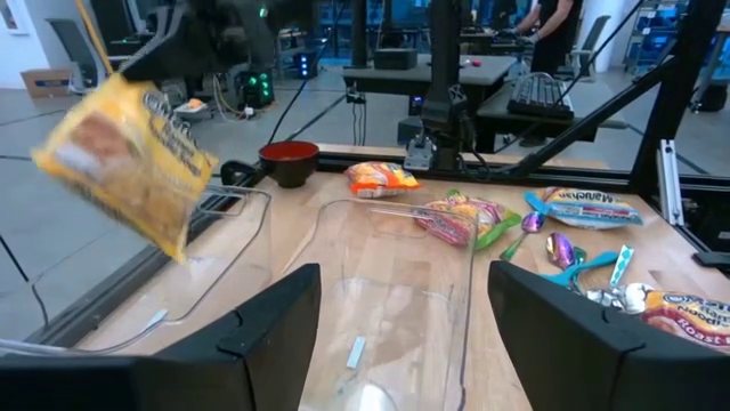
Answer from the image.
sideways move to the packet (inches):
left by 8.2
the packet depth (inches):
11.8
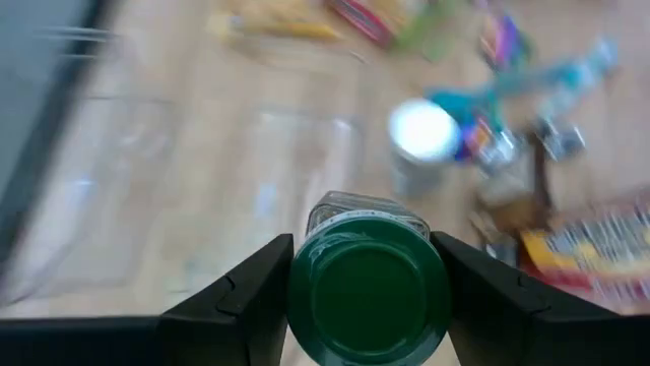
sideways move to the white-lidded spice jar at (424,137) (inches):
right by 2.4
the white-lidded spice jar at (424,137) depth (inches):
9.5
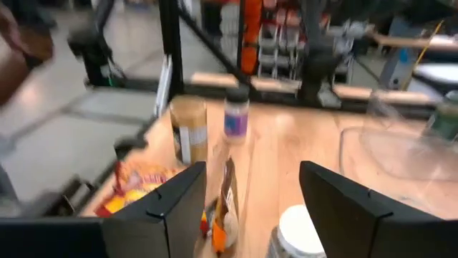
sideways move to the white-lidded jar at (297,231) (inches):
right by 1.8
the white-lidded jar at (297,231) depth (inches):
7.7
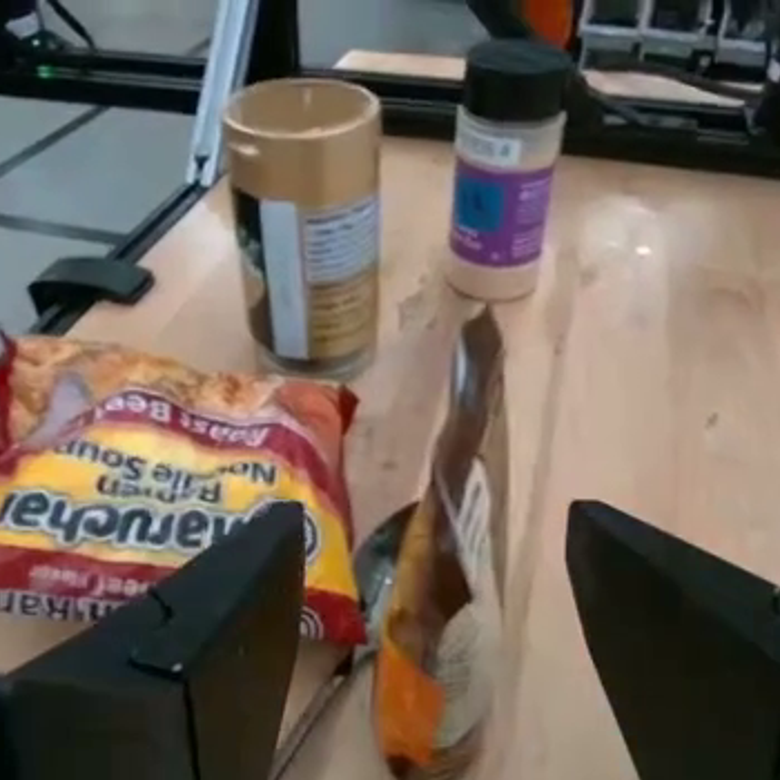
sideways move to the upright brown snack packet at (444,558) (inches):
right by 0.1
the upright brown snack packet at (444,558) depth (inches):
4.7
